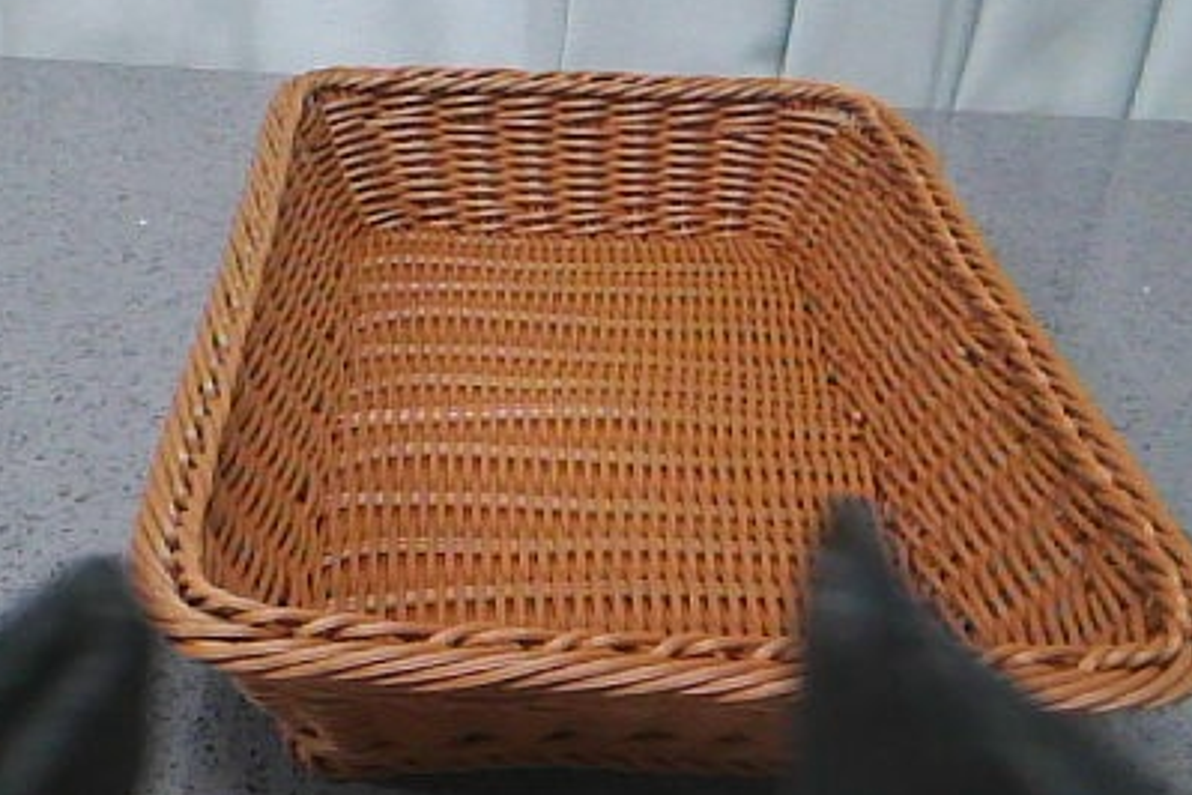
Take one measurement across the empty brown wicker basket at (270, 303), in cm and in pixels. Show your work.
Actual size ≈ 24.4 cm
Edge pixels: (168, 421), (1106, 421)
Size in pixels = 1106 − 168 = 938 px
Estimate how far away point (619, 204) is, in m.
0.590
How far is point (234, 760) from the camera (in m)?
0.356
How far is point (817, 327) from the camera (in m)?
0.534
